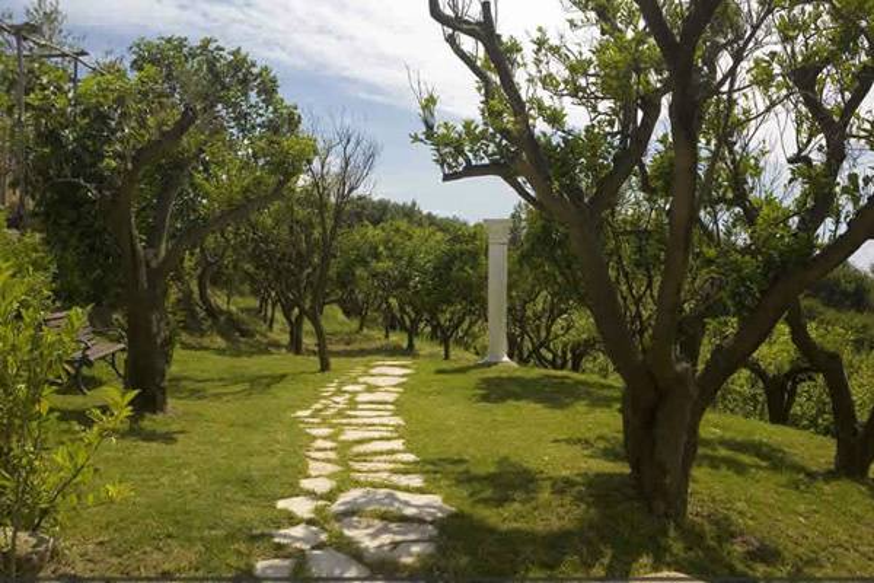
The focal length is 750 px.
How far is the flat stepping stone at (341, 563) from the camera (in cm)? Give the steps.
Edge pixels: (306, 567), (368, 569)
Real size ≈ 32.2 cm
Size in pixels = √((368 − 306)² + (569 − 567)²) = 62 px
Depth = focal length × real size ÷ size in pixels = 750 × 32.2 ÷ 62 = 389.5 cm
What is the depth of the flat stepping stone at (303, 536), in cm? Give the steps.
Edge pixels: (275, 530), (325, 542)
Real size ≈ 29.1 cm
Size in pixels = √((325 − 275)² + (542 − 530)²) = 51 px
Depth = focal length × real size ÷ size in pixels = 750 × 29.1 ÷ 51 = 427.9 cm
